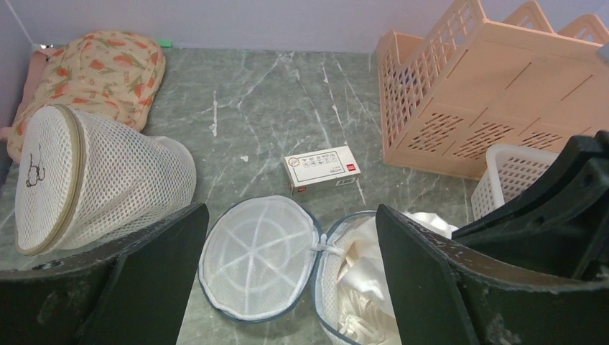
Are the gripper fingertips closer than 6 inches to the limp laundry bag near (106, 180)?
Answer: No.
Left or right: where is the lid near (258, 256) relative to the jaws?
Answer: Going by the photo, left.
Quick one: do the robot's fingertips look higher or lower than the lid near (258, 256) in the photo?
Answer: In the photo, the robot's fingertips appear higher than the lid near (258, 256).
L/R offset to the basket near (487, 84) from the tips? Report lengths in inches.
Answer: 9.1 inches to the right, approximately.
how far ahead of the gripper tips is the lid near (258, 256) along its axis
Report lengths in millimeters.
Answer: I'd say 78 millimeters.
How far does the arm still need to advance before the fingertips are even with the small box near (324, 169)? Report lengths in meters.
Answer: The small box near (324, 169): 0.225 meters.
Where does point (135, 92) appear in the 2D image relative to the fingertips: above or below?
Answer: Point (135, 92) appears above the fingertips in the 2D image.
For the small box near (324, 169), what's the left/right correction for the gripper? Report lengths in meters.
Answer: Probably 0.035 meters to the right.
